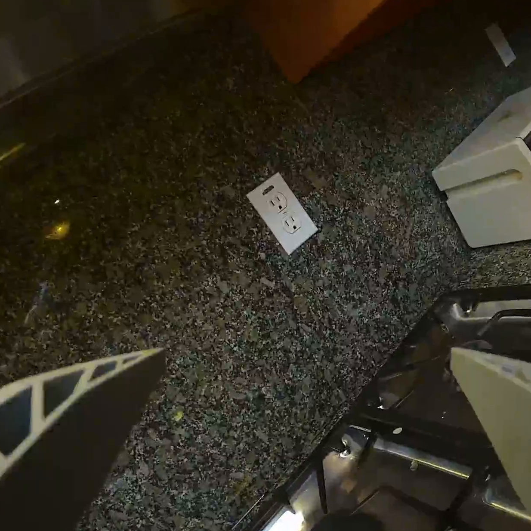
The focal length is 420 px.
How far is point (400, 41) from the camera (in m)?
0.835
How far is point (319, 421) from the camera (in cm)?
63.2
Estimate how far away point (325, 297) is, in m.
0.669
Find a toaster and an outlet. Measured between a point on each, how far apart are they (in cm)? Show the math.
Toaster: pixel (515, 182), depth: about 68.5 cm
Outlet: pixel (274, 200), depth: about 64.7 cm
Difference across the image: about 40.2 cm
Depth difference = 68.5 - 64.7 = 3.8 cm
Distance = sqrt(difference across the image^2 + depth difference^2) = sqrt(40.2^2 + 3.8^2) = 40.4 cm
